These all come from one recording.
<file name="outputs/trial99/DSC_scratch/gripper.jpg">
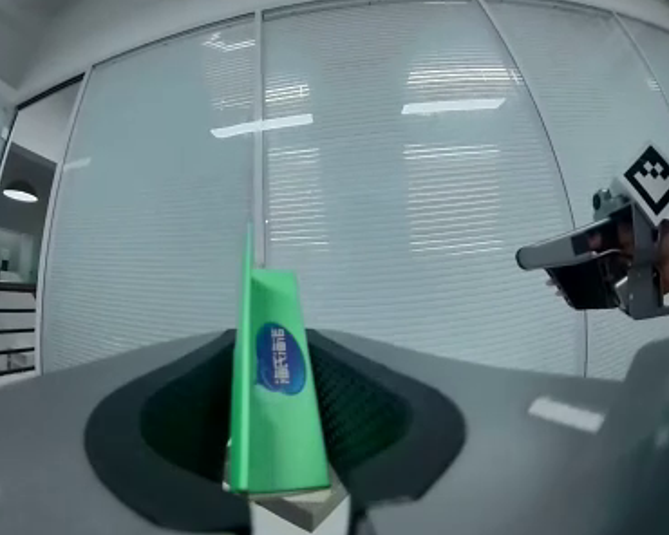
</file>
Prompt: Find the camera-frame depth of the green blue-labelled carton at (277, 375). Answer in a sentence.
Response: Relative to the camera, the green blue-labelled carton at (277, 375) sits at a depth of 93 mm.

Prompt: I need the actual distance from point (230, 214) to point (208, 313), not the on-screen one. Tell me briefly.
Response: The distance of point (230, 214) from point (208, 313) is about 351 mm.

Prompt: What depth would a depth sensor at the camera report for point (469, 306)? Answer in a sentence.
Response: Seen from the camera, point (469, 306) lies at a depth of 852 mm.

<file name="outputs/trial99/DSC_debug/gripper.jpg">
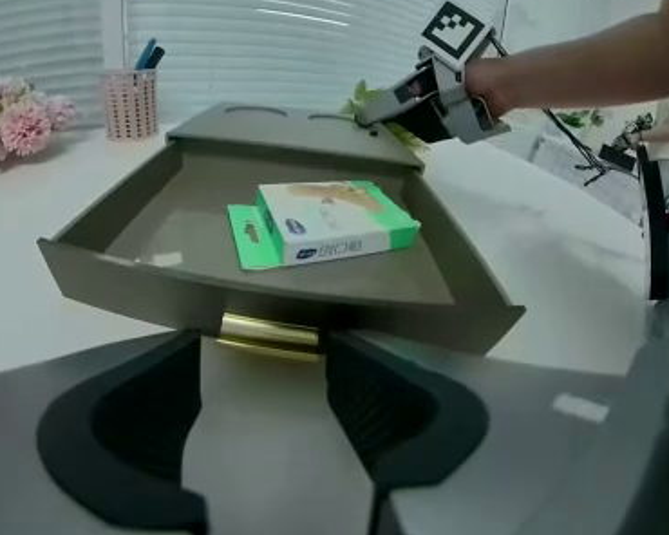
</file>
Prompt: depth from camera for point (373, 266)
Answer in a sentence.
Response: From where the picture was taken, point (373, 266) is about 180 mm away.

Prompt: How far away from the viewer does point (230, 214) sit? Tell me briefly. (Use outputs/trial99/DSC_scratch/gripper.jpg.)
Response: The z-distance from the camera to point (230, 214) is 878 mm.

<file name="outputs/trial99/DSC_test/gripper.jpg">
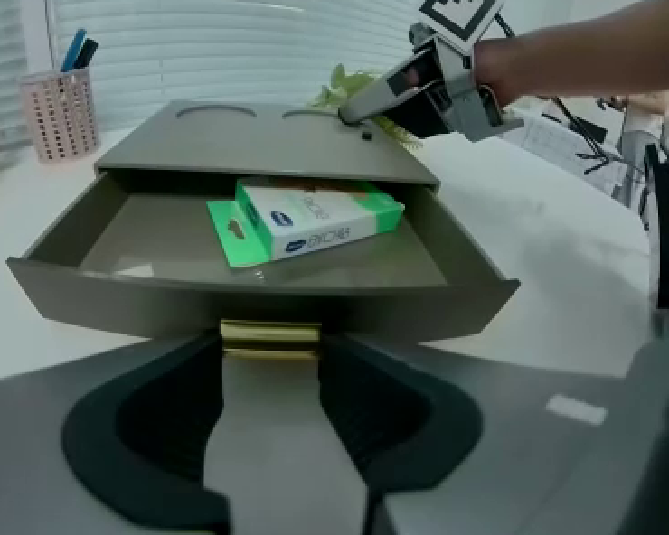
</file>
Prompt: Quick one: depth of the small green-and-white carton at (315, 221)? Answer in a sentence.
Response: The z-distance from the camera to the small green-and-white carton at (315, 221) is 143 mm.

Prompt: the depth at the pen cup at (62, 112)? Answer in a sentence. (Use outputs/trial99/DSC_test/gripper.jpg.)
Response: The camera sees the pen cup at (62, 112) at a depth of 153 mm.

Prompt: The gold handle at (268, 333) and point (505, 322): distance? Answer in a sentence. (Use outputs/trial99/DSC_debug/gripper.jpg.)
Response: In the real scene, the gold handle at (268, 333) and point (505, 322) are separated by 113 mm, point to point.

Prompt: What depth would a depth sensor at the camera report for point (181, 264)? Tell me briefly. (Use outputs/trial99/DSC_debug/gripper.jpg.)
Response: Point (181, 264) appears at a camera distance of 144 mm.

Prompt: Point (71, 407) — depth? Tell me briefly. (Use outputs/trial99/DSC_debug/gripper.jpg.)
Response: The camera's distance to point (71, 407) comes out to 40 mm.

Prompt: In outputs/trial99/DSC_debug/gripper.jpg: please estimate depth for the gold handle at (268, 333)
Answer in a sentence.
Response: Judging by eye, the gold handle at (268, 333) is 106 mm from the camera.

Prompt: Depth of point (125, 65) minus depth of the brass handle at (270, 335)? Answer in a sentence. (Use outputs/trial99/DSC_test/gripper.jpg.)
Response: The offset in depth of point (125, 65) relative to the brass handle at (270, 335) is 131 mm.

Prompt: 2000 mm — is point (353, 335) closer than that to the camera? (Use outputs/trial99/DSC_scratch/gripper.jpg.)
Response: yes

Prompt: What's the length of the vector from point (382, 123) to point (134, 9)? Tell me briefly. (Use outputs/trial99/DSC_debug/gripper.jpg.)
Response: The distance of point (382, 123) from point (134, 9) is about 429 mm.

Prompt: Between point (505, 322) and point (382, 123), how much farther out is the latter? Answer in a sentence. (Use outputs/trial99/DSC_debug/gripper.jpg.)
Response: Relative to the camera, point (382, 123) is deeper than point (505, 322) by 187 mm.

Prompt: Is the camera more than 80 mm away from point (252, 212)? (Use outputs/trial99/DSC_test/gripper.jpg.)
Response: yes

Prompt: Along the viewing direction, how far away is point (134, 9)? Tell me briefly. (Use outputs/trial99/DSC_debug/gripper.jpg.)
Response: The distance between the lens and point (134, 9) is 218 mm.

